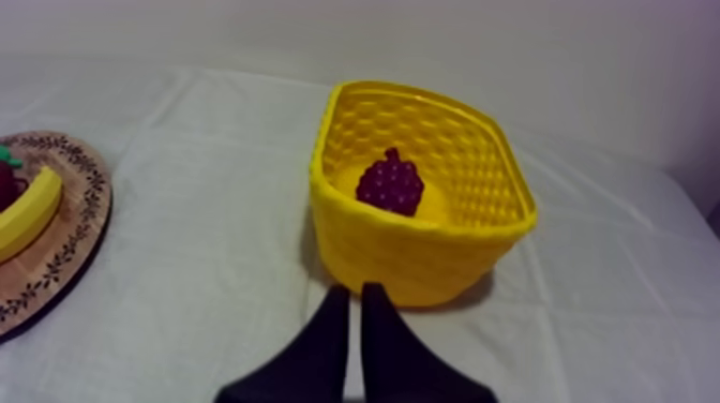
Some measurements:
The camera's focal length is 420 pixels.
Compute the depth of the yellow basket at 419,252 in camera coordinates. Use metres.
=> 0.282 metres.
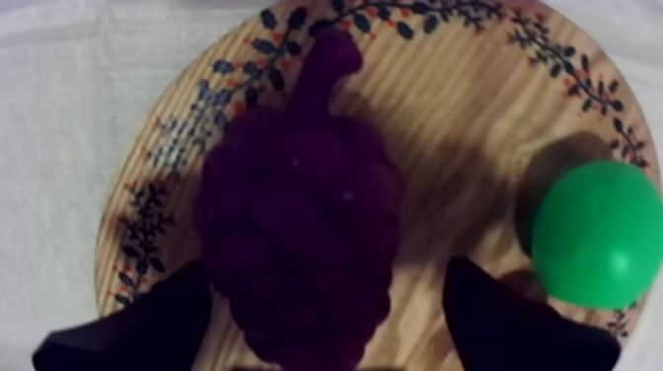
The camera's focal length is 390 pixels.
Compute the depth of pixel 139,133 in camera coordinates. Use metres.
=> 0.122 metres.
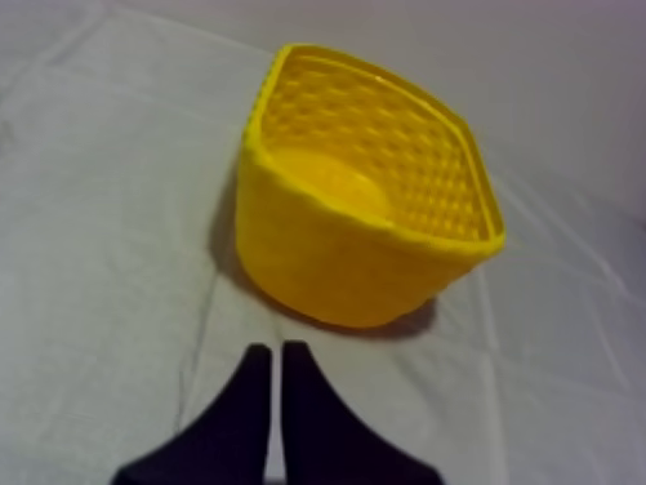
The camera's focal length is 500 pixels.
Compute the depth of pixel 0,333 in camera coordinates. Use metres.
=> 0.243 metres.
